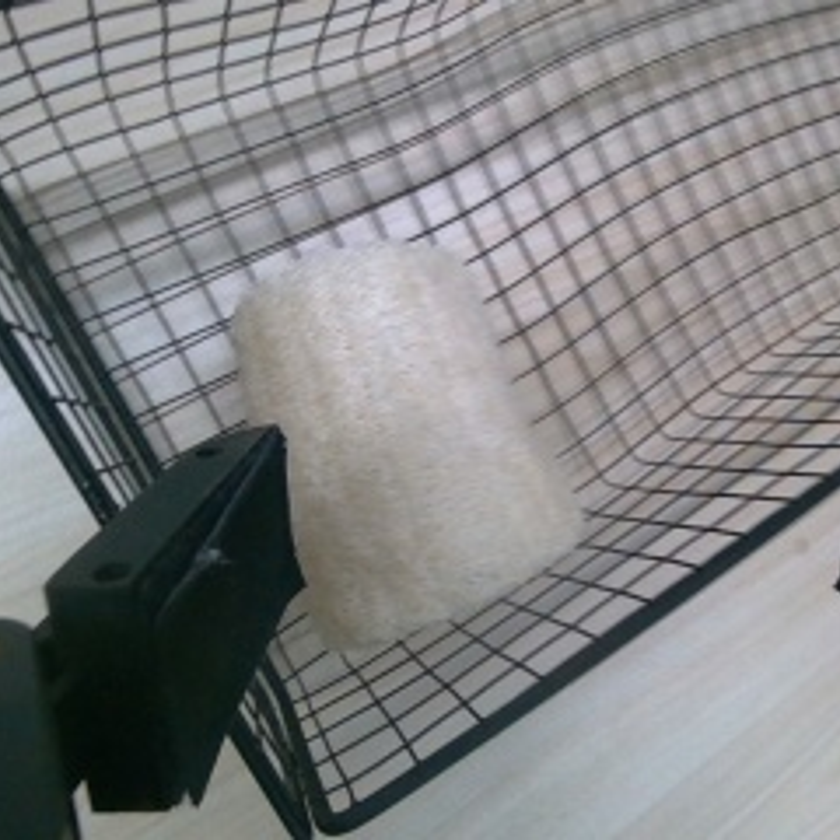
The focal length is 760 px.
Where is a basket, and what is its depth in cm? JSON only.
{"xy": [778, 201], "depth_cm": 26.6}
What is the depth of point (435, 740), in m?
0.213
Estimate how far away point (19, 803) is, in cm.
4.6
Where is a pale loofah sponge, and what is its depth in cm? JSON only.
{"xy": [432, 498], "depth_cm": 14.8}
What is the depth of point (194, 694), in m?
0.070
